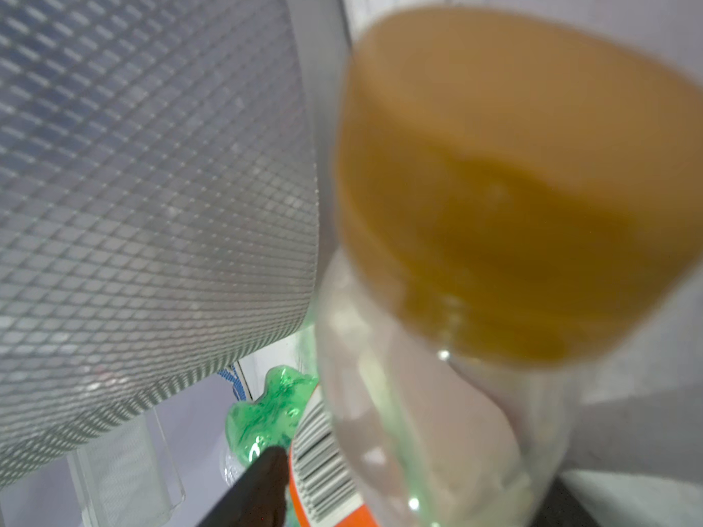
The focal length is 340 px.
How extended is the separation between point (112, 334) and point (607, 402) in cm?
12.2

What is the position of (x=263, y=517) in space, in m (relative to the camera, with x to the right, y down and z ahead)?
(-0.019, 0.054, 0.082)

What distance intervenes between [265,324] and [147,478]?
18.75 inches

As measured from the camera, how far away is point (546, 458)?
0.076 meters

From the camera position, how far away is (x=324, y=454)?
0.117 m

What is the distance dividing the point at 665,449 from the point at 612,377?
0.014 meters

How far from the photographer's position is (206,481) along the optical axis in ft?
1.956

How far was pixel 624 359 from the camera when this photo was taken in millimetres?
60

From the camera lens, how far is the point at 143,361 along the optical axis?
11.5cm

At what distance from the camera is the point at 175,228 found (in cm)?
9.1

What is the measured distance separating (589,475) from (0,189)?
0.132 m

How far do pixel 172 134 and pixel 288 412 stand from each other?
0.138m

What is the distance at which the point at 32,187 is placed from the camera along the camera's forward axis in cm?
7.2

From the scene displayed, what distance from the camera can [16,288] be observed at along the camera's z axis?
0.260 ft

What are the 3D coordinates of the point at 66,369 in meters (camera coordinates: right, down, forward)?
(-0.073, 0.026, 0.100)

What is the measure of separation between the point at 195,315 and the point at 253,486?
55 mm

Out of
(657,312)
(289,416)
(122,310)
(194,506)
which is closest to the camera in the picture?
(657,312)

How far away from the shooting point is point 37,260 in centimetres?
7.9

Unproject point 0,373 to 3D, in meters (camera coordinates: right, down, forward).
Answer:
(-0.078, 0.023, 0.088)

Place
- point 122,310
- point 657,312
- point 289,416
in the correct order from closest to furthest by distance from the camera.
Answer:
point 657,312, point 122,310, point 289,416

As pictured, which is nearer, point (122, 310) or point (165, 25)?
point (165, 25)

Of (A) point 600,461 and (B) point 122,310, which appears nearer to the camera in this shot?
(A) point 600,461

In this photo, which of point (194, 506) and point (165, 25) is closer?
point (165, 25)
